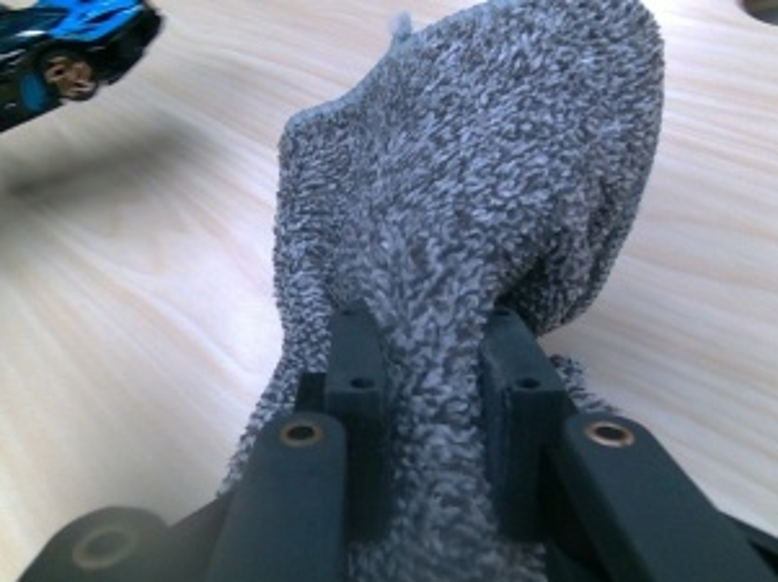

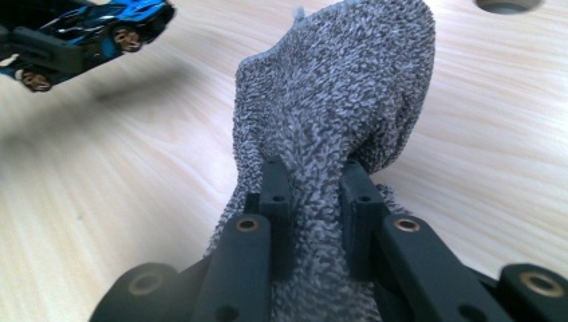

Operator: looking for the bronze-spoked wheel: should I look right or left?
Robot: Left
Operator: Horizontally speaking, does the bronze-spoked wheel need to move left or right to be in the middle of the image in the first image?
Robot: Right
